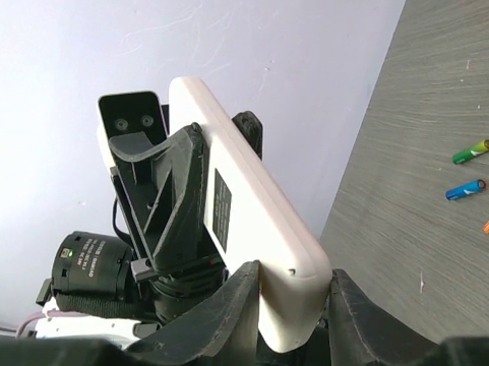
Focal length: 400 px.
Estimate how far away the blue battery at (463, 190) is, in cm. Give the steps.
True span ~ 3.9 cm
Opposite edges: (446, 197), (485, 183)
Span in pixels = sqrt((485 - 446)**2 + (197 - 183)**2) = 41 px
Distance from the camera = focal length * true span / span in pixels = 400 * 3.9 / 41 = 38.0 cm
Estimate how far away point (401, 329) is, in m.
0.086
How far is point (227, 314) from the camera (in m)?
0.095
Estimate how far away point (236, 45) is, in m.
0.648
